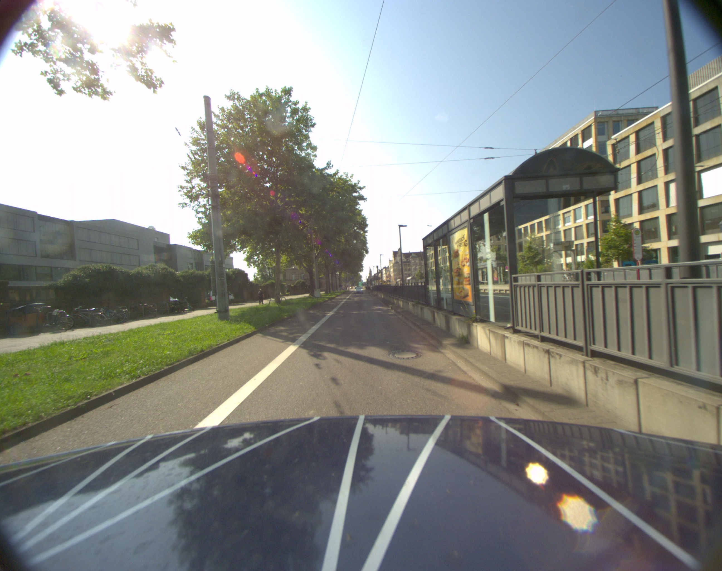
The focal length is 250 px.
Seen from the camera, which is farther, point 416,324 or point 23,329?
point 23,329

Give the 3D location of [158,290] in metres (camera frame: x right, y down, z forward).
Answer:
(-15.76, 0.19, 19.60)

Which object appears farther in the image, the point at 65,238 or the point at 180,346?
the point at 65,238

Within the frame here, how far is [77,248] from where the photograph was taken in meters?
45.2

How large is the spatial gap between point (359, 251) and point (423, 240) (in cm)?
4175

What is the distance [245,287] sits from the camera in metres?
34.6

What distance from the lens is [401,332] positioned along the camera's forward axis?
8.39m

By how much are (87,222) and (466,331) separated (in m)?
84.2

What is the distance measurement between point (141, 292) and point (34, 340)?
8.49 meters

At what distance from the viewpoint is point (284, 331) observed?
9696 mm

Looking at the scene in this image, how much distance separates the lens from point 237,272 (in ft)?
108

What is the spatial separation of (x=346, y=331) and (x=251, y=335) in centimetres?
327

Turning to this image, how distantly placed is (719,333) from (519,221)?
5.58 meters

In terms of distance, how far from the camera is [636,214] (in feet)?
105

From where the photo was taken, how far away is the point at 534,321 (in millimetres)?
3513

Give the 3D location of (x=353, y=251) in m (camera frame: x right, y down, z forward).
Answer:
(-1.73, -7.10, 48.76)

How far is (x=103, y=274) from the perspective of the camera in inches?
596

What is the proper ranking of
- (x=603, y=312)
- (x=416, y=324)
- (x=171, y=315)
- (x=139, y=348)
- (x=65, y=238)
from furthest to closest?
(x=65, y=238)
(x=171, y=315)
(x=416, y=324)
(x=139, y=348)
(x=603, y=312)

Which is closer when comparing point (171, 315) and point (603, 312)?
point (603, 312)

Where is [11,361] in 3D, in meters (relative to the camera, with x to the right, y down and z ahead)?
(-8.90, 1.84, 6.43)

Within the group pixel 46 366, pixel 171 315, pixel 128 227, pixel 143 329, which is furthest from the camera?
pixel 128 227

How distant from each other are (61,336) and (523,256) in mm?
51472

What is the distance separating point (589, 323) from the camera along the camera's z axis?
2.65 meters
